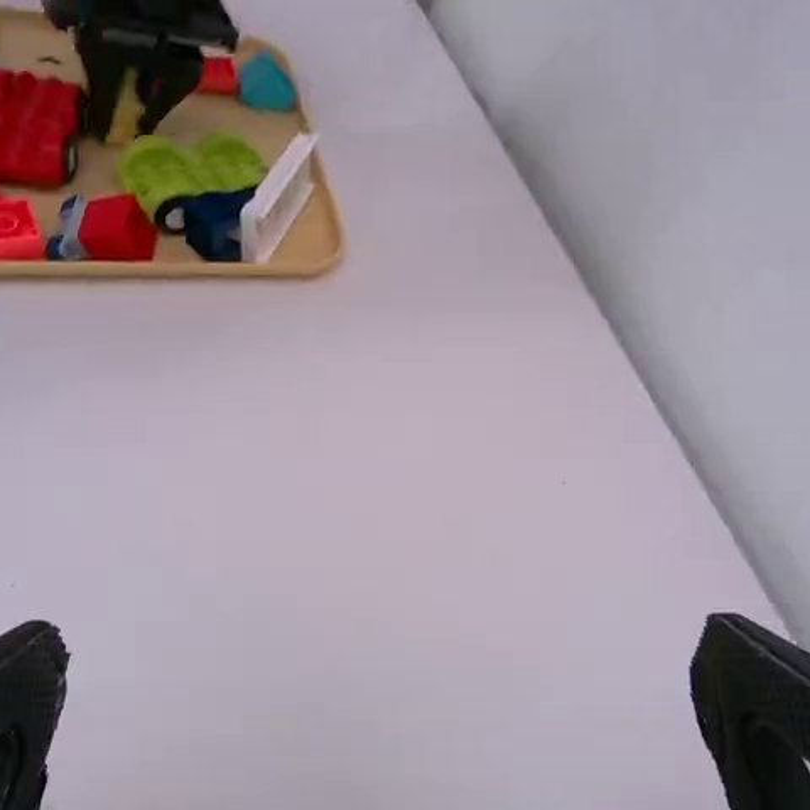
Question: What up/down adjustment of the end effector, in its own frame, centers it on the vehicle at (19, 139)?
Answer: You'd move 4.9 centimetres up.

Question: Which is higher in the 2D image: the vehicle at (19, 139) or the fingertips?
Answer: The vehicle at (19, 139) is higher in the 2D image.

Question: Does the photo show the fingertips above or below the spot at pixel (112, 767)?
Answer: In the photo, the fingertips are above the spot at pixel (112, 767).

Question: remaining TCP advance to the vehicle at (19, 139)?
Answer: Around 35.4 centimetres to go.

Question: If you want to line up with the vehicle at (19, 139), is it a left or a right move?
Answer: Left.

